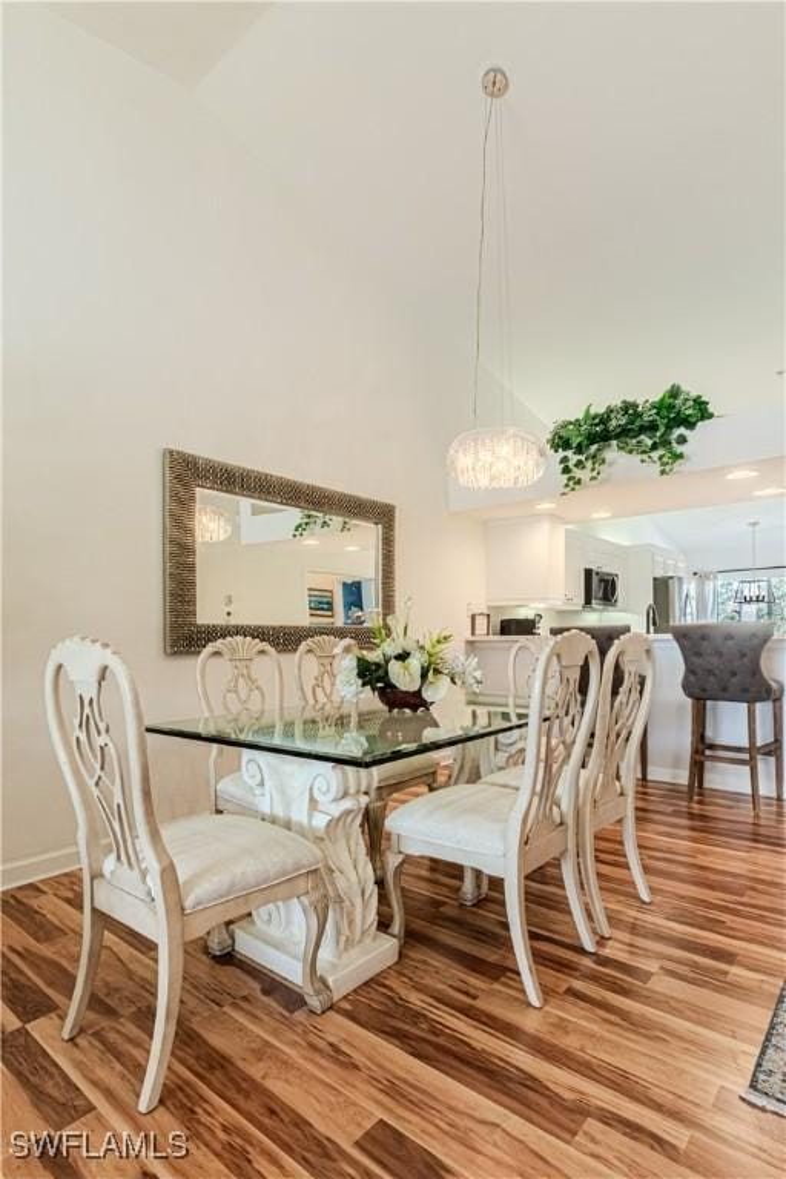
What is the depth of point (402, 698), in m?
2.463
